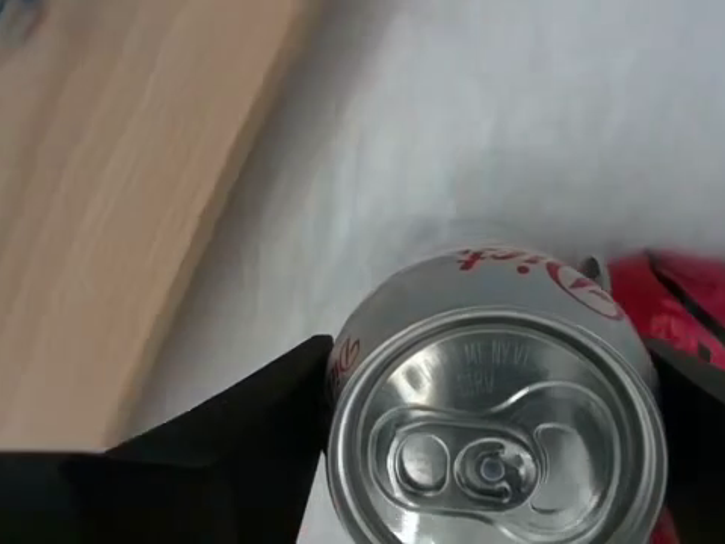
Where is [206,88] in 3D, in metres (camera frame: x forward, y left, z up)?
(0.156, 0.048, 0.056)

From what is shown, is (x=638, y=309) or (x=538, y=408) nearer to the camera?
(x=538, y=408)

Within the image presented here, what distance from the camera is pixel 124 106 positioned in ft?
0.535

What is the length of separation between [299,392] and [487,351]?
0.109ft

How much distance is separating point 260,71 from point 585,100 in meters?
0.113

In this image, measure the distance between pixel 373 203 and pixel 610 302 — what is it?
12.3cm

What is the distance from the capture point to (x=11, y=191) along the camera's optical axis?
0.178 meters

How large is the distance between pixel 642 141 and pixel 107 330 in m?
0.203

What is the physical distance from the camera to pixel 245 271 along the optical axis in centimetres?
21.4

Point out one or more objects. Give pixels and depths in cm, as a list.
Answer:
- silver can (496, 407): 7.7 cm

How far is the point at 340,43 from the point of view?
0.616 feet

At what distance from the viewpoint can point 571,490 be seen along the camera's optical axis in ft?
0.249

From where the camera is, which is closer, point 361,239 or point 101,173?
point 101,173

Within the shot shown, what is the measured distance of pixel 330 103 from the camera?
0.193 m

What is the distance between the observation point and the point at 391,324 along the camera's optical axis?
3.25 inches

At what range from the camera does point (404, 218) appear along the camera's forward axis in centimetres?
19.4

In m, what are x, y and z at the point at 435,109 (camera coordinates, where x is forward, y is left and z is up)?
(0.184, -0.028, 0.062)

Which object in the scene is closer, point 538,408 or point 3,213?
point 538,408
